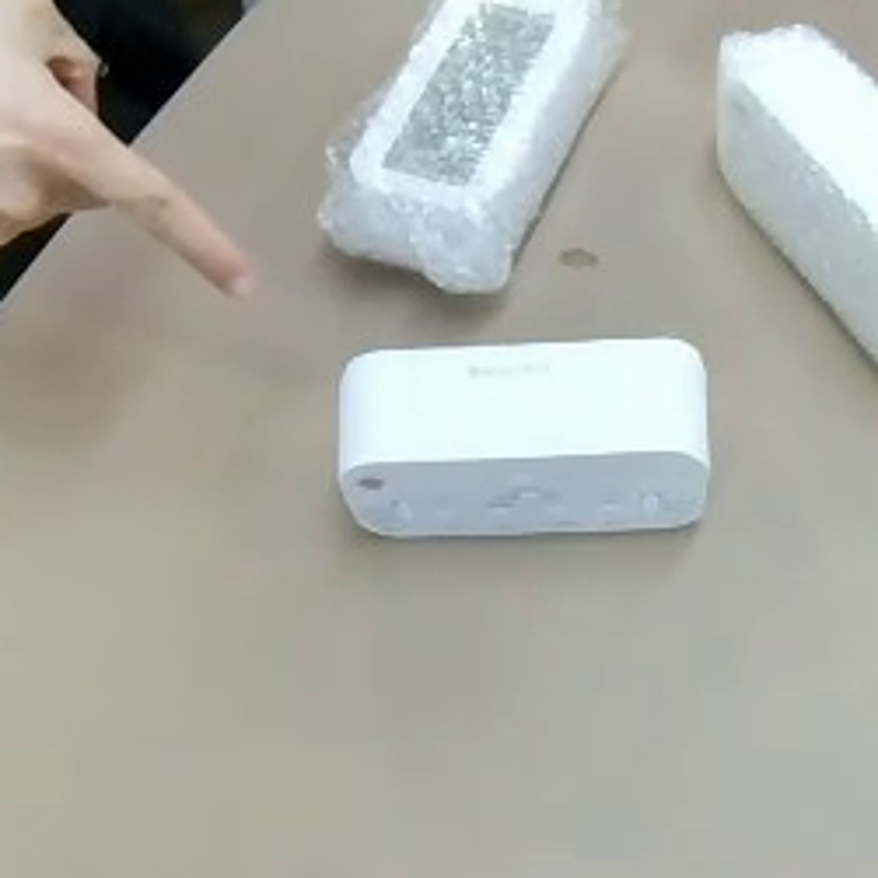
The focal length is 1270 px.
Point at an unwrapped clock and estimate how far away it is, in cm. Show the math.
Location: (519, 435)
Endpoints: (339, 447), (706, 433)
Span in the image = sqrt((706 - 339)**2 + (447 - 433)**2) = 367 px
Actual span ~ 12.9 cm
Distance = focal length * actual span / span in the image = 1270 * 12.9 / 367 = 44.6 cm
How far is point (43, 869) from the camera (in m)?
0.47
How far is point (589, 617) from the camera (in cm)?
48.4
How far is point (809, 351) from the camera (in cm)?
51.6
